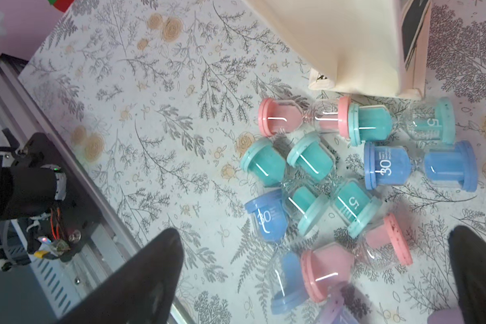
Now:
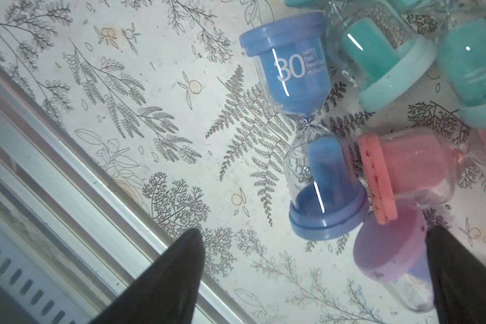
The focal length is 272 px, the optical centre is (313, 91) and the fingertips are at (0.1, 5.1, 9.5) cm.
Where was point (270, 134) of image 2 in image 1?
[264, 257]
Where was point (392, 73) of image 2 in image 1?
[307, 213]
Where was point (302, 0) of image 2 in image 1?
[271, 184]
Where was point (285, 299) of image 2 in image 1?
out of view
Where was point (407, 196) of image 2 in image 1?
[321, 281]
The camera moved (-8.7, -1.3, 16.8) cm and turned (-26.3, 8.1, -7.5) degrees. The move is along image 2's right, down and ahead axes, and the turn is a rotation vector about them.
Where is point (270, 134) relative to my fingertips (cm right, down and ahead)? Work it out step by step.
Same point in image 1: (264, 257)
Lens distortion: small
Without the rotation = (264, 257) rotated by (26.3, -8.1, 7.5) degrees = (221, 109)
Disparity in x = 221 - 270 = -49 px
Pixels from centre = 221 - 313 = -92 px
Depth = (focal length · move right - pixels from centre · move ahead) / disparity = (272 · (-8.7) - (-92) · 16.8) / (-49) = (-2366.4 - (-1545.6)) / (-49) = -820.8 / (-49) = 16.8 cm
Right of the camera = (x - centre x) · depth / focal length = (270 - 313) · 16.8 / 272 = -2.7 cm
Down from the camera = (y - centre y) · depth / focal length = (134 - 91) · 16.8 / 272 = 2.7 cm
Offset = (right, down, depth) - fingertips = (-2.7, 2.7, 16.8) - (0.1, 5.1, 9.5) = (-2.8, -2.4, 7.3) cm
Between the fingers? no
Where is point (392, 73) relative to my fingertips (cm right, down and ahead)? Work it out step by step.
Same point in image 1: (307, 213)
Lens distortion: small
Without the rotation = (307, 213) rotated by (26.3, -8.1, 7.5) degrees = (263, 78)
Disparity in x = 263 - 392 = -129 px
Pixels from centre = 263 - 313 = -50 px
Depth = (focal length · move right - pixels from centre · move ahead) / disparity = (272 · (-8.7) - (-50) · 16.8) / (-129) = (-2366.4 - (-840)) / (-129) = -1526.4 / (-129) = 11.8 cm
Right of the camera = (x - centre x) · depth / focal length = (392 - 313) · 11.8 / 272 = 3.4 cm
Down from the camera = (y - centre y) · depth / focal length = (73 - 91) · 11.8 / 272 = -0.8 cm
Offset = (right, down, depth) - fingertips = (3.4, -0.8, 11.8) - (0.1, 5.1, 9.5) = (3.3, -5.9, 2.3) cm
Between the fingers? no
